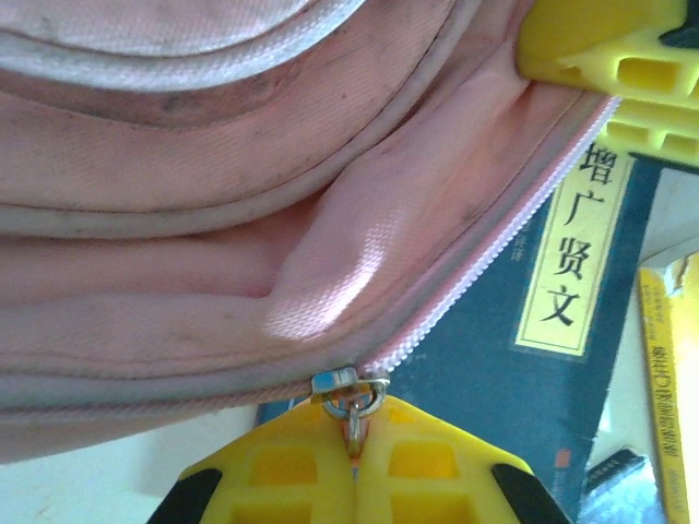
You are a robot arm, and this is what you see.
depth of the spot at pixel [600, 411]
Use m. 0.167 m
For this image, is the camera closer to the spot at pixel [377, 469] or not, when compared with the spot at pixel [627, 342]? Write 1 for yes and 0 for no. 1
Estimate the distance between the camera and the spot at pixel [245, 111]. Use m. 0.088 m
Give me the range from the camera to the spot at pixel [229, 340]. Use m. 0.074 m
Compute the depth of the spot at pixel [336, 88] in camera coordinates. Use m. 0.094 m
